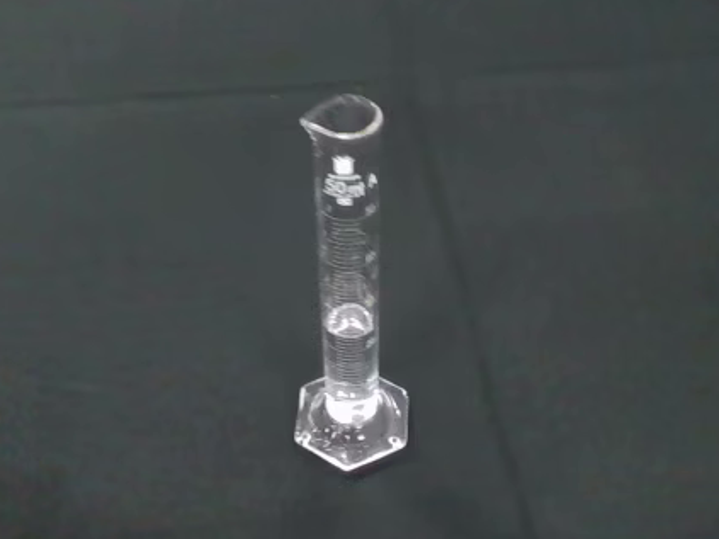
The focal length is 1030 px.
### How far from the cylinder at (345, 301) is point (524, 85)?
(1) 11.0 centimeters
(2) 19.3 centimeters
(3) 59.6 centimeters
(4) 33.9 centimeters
(4)

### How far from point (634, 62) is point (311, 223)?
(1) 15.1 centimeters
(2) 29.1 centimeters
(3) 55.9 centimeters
(2)

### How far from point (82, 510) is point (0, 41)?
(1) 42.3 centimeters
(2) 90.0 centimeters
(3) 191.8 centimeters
(1)

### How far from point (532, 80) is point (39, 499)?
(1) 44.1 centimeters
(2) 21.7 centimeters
(1)

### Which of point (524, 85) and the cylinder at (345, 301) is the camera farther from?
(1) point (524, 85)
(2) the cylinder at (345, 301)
(1)

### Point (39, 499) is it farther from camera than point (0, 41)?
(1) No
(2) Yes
(1)

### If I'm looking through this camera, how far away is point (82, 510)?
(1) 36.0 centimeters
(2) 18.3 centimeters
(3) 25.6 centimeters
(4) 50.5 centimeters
(4)

